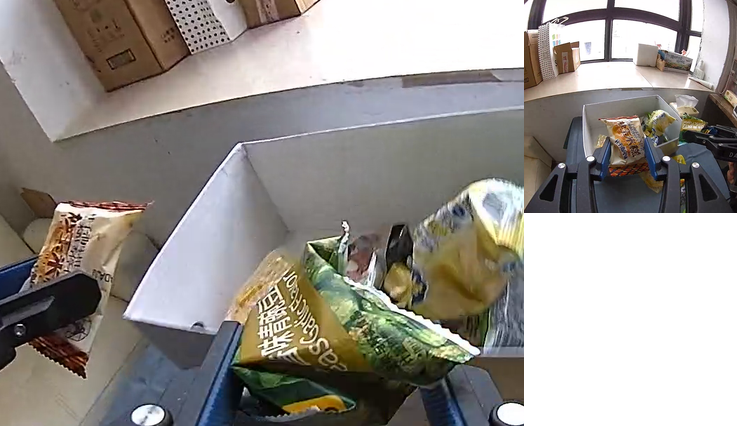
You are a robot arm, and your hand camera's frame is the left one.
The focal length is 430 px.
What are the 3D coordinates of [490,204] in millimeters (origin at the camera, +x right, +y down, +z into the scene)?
(117, -5, 200)

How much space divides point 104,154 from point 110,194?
5.02 inches

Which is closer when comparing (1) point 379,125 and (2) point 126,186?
(1) point 379,125

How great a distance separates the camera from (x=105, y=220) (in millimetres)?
182

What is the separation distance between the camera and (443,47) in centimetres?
38.6

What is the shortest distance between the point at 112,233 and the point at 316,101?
1.034 feet

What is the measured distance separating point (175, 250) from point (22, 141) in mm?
837

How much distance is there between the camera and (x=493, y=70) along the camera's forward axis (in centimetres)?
31.6

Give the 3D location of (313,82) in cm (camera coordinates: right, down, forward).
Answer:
(5.1, -13.6, 43.7)

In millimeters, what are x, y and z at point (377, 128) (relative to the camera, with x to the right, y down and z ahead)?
(93, -70, 340)

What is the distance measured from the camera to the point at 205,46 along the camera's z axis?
80.7cm

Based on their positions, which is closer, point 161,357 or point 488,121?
point 488,121

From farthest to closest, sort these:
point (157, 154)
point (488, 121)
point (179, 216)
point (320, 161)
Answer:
point (179, 216) → point (157, 154) → point (320, 161) → point (488, 121)

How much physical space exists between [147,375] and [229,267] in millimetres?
144

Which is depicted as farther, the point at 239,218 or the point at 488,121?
the point at 239,218

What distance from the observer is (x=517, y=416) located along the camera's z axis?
0.208 ft

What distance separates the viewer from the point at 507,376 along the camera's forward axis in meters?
0.164

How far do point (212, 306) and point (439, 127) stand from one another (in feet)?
0.797

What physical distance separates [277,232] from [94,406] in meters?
0.612

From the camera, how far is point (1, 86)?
0.814m

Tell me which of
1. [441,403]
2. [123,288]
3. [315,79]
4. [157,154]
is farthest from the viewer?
[123,288]

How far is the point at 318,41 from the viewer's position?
549 millimetres

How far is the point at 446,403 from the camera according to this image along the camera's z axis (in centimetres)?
7.5
